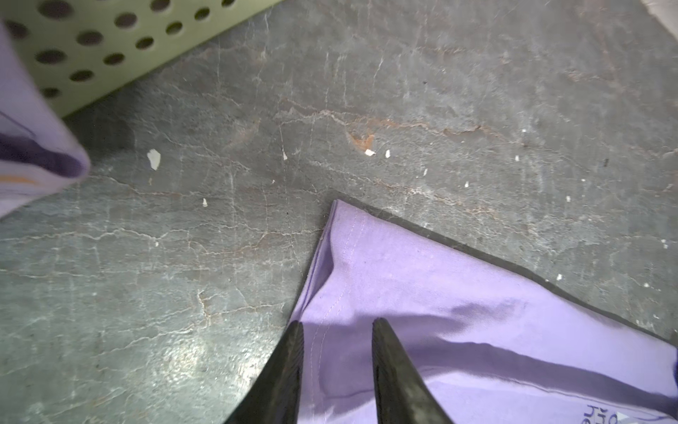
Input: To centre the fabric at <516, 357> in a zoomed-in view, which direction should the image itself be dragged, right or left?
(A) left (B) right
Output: A
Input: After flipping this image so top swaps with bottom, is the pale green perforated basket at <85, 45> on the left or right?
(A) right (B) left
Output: B
